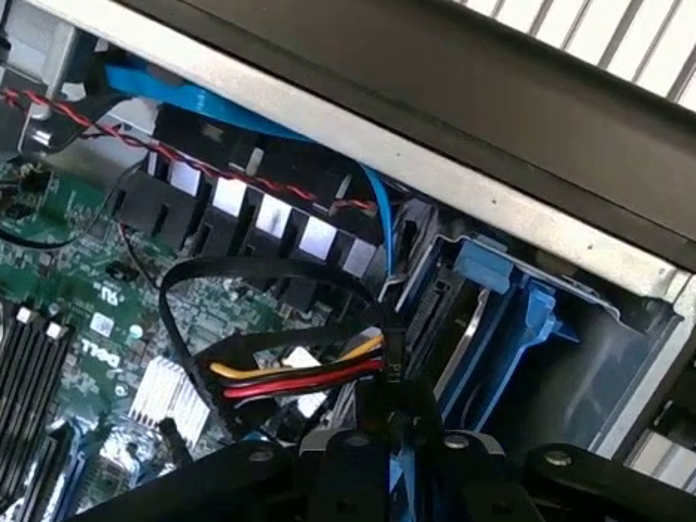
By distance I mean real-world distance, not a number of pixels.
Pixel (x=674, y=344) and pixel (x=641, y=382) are 0.5 in apart.
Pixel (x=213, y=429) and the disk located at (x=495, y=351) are 8.1 in apart.
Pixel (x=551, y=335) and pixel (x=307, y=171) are 4.4 in apart.
